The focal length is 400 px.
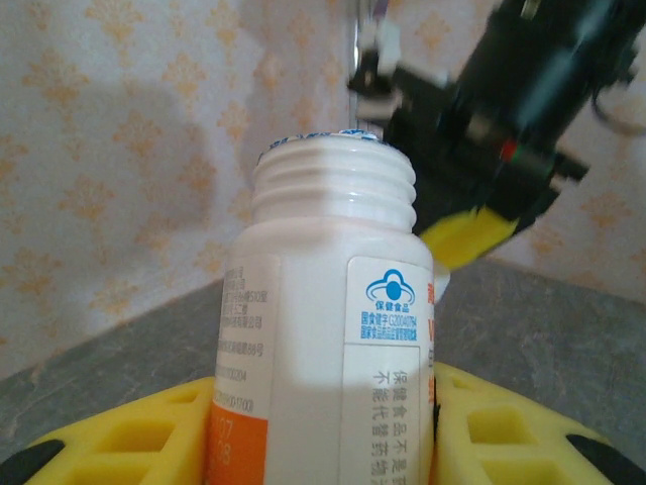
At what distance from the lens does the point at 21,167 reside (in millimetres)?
387

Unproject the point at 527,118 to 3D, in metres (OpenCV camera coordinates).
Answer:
(0.088, -0.052, 0.166)

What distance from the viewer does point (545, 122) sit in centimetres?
16.7

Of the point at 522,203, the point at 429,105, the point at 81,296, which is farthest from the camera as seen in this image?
the point at 81,296

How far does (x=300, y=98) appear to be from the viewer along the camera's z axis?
64.8cm

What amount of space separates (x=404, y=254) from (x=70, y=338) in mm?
503

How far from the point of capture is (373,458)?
2.42 inches

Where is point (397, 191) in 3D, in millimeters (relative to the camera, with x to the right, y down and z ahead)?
(16, -10, 78)

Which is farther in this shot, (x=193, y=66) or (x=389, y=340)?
(x=193, y=66)

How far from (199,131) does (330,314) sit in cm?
51.5

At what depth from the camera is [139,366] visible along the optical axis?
421 millimetres

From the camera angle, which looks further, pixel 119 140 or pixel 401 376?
pixel 119 140

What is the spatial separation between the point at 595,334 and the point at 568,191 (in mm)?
227

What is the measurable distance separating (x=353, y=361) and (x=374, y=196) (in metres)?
0.030

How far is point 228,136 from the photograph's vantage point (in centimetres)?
56.3

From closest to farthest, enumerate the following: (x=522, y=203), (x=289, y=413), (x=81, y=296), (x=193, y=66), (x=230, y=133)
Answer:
1. (x=289, y=413)
2. (x=522, y=203)
3. (x=81, y=296)
4. (x=193, y=66)
5. (x=230, y=133)

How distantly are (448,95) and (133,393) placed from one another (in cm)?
38.3

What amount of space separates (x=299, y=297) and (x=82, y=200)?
17.94 inches

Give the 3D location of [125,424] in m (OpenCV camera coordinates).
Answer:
(-0.033, 0.031, 0.067)

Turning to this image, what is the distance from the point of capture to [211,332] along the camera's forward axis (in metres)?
0.474

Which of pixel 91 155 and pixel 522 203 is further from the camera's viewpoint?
pixel 91 155

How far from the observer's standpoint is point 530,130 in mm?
166

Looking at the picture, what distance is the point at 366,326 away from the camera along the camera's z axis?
64 mm
